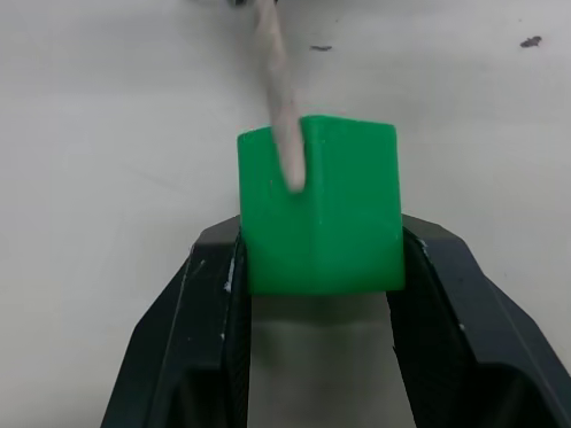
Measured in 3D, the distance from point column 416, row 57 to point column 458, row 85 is 0.5in.
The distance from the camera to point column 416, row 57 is 4.9in.
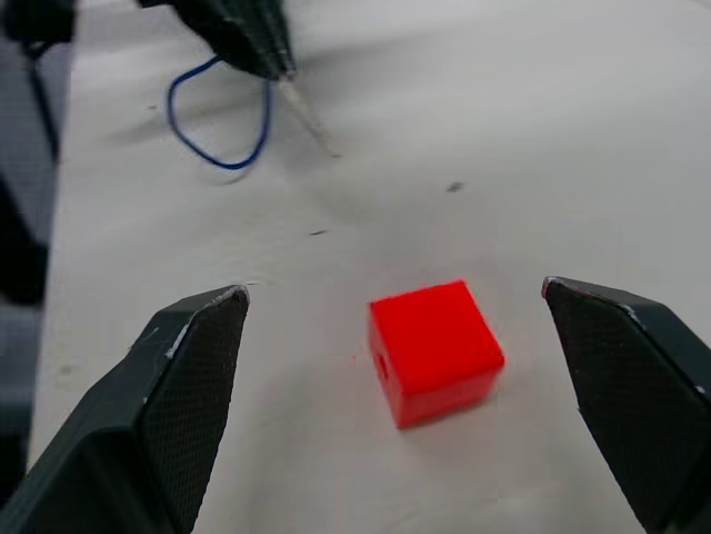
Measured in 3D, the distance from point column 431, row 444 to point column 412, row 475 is 0.4in.
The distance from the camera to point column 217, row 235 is 6.9in.
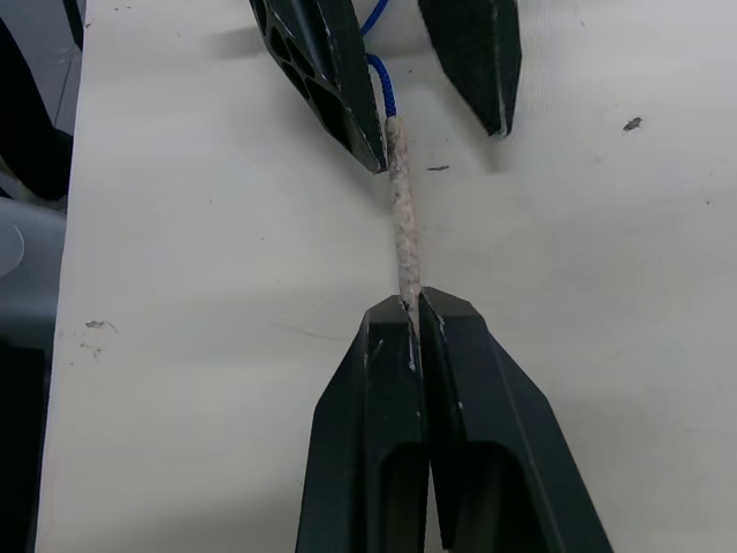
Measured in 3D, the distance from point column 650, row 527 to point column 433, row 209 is 3.3in.
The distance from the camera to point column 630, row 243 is 4.6in.
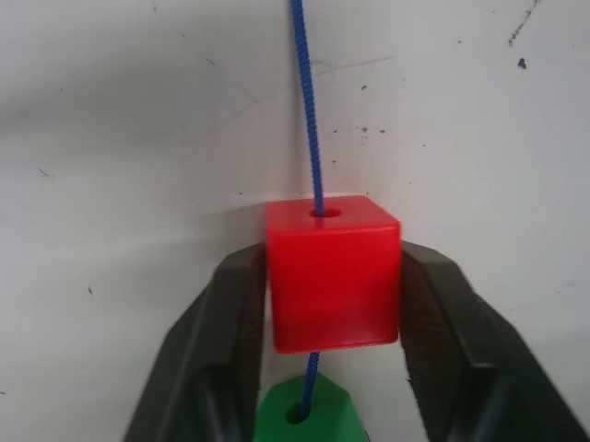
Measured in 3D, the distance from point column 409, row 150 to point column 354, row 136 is 0.7in.
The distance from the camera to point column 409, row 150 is 4.0in.
